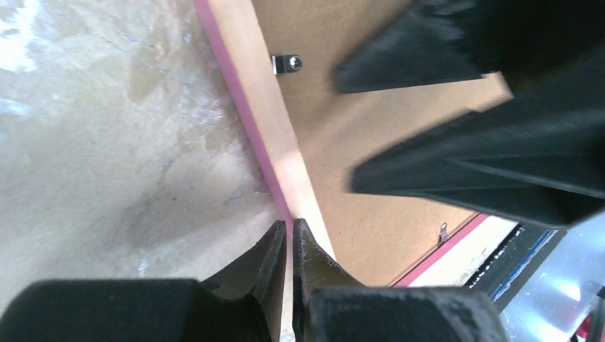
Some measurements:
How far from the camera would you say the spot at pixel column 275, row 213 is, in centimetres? 16.8 centimetres.
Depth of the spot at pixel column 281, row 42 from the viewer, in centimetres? 13.7 centimetres.
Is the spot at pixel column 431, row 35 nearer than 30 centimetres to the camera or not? Yes.
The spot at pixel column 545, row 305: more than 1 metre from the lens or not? No.
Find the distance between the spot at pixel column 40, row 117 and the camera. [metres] 0.103 metres.
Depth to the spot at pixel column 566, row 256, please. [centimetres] 47.0 centimetres.
